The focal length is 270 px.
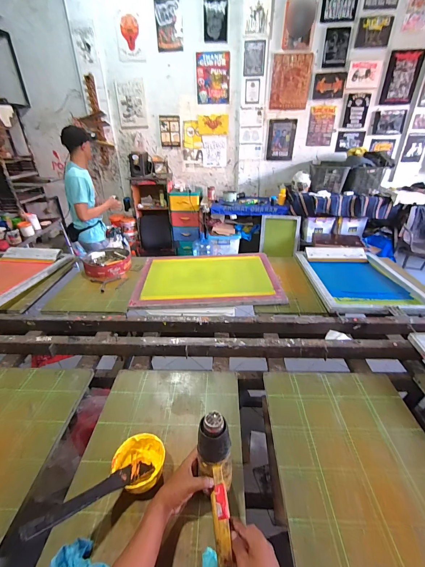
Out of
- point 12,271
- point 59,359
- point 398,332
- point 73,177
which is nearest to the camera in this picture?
point 398,332

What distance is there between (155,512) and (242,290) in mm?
947

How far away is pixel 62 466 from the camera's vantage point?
3.485 ft

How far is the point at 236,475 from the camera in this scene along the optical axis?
24.87 inches

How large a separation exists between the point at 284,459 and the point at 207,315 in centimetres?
58.9

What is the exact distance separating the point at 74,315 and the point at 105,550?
0.788m

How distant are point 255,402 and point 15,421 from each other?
1.101 metres

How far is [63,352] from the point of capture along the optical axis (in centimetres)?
96.9

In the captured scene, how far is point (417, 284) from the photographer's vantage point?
1271mm

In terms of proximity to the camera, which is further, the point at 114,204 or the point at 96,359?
the point at 114,204

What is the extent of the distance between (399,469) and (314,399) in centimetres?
23.8

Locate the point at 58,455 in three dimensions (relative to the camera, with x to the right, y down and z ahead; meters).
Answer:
(-0.603, 0.671, 1.061)

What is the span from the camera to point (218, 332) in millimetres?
1108

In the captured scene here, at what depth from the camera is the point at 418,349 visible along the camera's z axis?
0.900 m

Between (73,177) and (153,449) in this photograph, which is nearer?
(153,449)

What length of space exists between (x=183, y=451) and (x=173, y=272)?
36.77 inches

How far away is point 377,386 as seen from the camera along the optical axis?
0.839 meters

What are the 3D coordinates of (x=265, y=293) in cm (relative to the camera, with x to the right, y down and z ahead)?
(24.5, 4.5, 126.3)

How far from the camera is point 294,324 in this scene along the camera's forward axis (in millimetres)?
1061

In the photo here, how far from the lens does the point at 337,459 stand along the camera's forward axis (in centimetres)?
67.4

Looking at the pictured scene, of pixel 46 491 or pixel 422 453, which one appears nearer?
pixel 422 453

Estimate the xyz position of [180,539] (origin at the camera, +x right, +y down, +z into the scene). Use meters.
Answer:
(-0.064, 0.506, 0.537)

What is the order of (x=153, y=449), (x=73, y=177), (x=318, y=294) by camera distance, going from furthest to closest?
(x=73, y=177) > (x=318, y=294) > (x=153, y=449)
